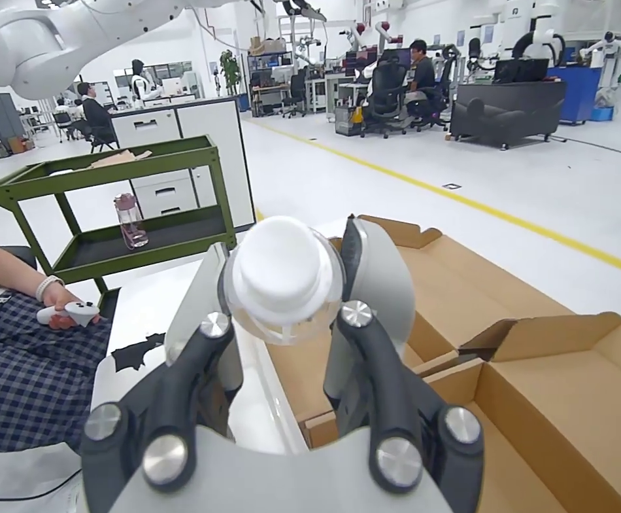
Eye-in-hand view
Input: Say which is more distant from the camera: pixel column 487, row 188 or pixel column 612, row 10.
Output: pixel column 612, row 10
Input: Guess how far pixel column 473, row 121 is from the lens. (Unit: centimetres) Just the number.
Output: 366
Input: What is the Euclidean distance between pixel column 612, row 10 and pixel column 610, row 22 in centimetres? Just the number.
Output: 19
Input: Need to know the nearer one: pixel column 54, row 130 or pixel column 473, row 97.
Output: pixel column 473, row 97
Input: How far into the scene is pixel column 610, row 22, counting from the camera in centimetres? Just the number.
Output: 473
